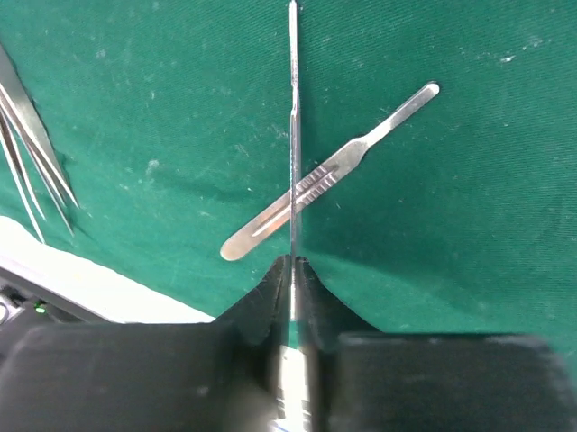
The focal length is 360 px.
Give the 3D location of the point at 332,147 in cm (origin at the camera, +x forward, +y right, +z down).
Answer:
(12.3, 1.3, -2.6)

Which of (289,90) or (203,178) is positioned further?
(203,178)

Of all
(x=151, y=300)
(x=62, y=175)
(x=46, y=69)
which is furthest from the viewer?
(x=151, y=300)

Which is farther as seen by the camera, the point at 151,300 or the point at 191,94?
the point at 151,300

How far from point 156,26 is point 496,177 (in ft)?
0.402

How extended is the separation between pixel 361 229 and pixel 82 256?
8.98 inches

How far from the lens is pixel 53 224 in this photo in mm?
255

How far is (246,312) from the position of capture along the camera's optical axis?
0.086 metres

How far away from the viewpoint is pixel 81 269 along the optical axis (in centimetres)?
30.4

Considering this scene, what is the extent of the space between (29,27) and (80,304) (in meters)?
0.297

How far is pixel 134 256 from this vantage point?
235mm

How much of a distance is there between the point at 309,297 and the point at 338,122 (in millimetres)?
57

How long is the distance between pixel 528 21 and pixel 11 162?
9.66 inches

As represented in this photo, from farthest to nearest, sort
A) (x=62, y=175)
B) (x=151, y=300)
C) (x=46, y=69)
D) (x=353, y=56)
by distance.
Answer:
(x=151, y=300) → (x=62, y=175) → (x=46, y=69) → (x=353, y=56)

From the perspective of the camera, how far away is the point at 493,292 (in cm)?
13.1

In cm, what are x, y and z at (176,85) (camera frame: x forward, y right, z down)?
(13.4, -4.5, -5.2)

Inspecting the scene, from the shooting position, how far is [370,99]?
0.351 feet

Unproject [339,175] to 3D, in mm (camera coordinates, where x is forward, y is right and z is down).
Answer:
(129, 16, -17)

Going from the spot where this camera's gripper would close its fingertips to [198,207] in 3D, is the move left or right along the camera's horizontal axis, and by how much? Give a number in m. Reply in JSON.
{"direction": "left", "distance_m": 0.046}

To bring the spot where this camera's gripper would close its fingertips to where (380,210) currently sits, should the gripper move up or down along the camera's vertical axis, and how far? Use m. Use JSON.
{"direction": "up", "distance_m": 0.022}

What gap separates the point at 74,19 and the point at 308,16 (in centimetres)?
9.6

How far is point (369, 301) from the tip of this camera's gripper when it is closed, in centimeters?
4.2

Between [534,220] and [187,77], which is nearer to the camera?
[534,220]

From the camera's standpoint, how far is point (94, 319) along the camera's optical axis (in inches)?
14.11

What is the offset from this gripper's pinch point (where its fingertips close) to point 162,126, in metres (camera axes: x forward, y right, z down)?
(0.001, -0.055, -0.058)

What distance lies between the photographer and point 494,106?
95 mm

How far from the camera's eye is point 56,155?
0.650 feet
